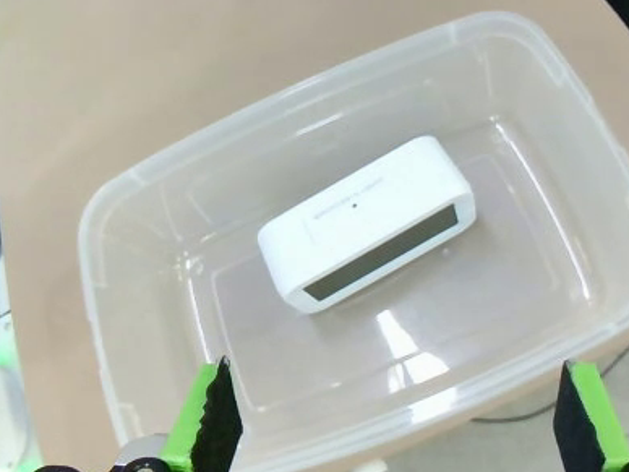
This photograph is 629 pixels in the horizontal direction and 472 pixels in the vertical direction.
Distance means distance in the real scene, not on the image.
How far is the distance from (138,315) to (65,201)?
0.183 m

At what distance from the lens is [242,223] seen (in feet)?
1.496

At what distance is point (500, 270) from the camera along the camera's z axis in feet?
1.278

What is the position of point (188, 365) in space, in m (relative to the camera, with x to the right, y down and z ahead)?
(-0.095, 0.097, 0.429)

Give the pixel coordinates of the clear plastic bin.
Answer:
[386,96]

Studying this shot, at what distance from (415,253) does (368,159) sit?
3.35 inches

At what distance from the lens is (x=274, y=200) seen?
444mm

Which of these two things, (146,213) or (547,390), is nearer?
(146,213)

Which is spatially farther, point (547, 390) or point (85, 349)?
point (547, 390)

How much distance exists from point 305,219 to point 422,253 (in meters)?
0.088

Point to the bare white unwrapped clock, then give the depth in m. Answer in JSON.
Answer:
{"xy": [365, 223], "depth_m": 0.350}

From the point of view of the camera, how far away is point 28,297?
0.501 m

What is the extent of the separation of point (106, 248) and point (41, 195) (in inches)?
8.00

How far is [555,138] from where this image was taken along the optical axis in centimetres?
36.2

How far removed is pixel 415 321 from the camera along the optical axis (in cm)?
39.7

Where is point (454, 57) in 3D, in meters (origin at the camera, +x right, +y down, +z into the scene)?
(0.088, -0.113, 0.356)

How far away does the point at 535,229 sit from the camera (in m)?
0.390

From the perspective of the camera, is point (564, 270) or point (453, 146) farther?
point (453, 146)

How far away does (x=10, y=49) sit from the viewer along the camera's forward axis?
625 millimetres
